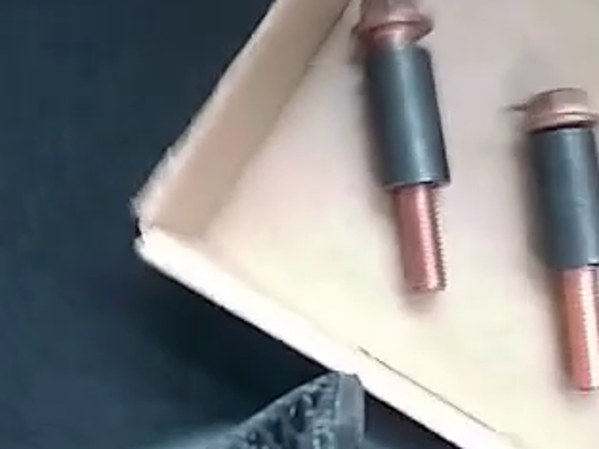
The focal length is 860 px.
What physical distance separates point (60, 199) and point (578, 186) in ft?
0.463

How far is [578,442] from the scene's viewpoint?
8.84 inches

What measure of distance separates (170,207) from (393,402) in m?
0.070

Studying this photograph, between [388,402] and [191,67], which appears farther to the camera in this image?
[191,67]

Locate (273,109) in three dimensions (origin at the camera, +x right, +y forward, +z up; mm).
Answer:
(-7, 241, 31)

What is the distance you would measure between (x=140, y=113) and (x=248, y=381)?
8.1 cm

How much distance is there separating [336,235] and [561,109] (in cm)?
7.1

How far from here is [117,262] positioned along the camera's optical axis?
0.243 meters

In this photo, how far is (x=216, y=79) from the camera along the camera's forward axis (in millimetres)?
252

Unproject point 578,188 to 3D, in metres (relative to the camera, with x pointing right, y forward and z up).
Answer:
(0.075, 0.227, 0.010)

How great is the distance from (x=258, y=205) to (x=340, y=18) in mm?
59

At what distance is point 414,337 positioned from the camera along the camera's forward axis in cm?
23.2

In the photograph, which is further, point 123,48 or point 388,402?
point 123,48

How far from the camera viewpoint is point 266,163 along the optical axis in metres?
0.244

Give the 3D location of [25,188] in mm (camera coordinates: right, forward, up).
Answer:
(-74, 249, 10)

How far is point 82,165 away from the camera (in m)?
0.249

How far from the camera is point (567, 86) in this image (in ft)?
0.798

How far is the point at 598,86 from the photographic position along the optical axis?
24.3 centimetres

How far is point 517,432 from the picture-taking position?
226mm

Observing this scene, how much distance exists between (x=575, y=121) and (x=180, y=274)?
0.113 meters
